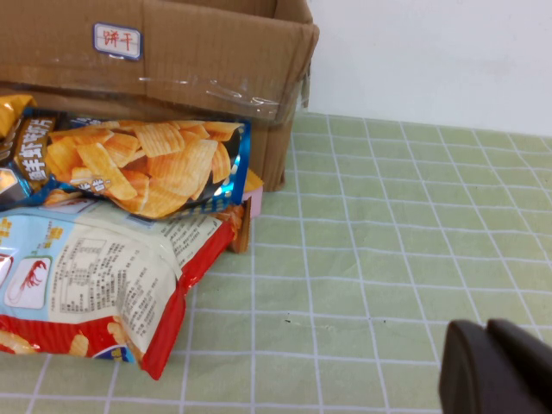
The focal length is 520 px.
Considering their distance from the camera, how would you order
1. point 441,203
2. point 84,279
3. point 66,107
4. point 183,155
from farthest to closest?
point 441,203 → point 66,107 → point 183,155 → point 84,279

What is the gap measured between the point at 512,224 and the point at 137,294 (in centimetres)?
42.0

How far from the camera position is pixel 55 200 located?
0.389m

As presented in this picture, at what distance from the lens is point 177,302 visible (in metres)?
0.341

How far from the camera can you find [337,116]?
2.301ft

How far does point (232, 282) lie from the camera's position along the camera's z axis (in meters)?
0.447

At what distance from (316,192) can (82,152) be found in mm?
259

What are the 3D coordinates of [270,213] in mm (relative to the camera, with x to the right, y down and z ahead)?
(-5, -5, 525)

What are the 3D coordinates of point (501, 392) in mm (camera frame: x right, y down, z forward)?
(36, 28, 85)

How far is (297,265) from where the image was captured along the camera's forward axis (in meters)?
0.474

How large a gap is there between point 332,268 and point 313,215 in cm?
7.6

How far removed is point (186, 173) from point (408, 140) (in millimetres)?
381

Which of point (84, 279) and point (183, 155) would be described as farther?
point (183, 155)

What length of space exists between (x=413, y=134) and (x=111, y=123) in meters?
0.415

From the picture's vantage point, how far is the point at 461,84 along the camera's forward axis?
67.0cm

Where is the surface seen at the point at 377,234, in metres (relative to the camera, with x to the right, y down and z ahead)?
(0.103, 0.016, 0.525)

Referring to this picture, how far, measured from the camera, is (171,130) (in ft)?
1.366

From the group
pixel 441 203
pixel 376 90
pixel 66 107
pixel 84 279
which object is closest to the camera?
pixel 84 279

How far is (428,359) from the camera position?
0.416 metres

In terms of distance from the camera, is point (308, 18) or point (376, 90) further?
point (376, 90)

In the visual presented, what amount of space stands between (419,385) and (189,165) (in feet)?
0.785

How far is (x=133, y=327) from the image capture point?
0.327m

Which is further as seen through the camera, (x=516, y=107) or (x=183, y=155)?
(x=516, y=107)
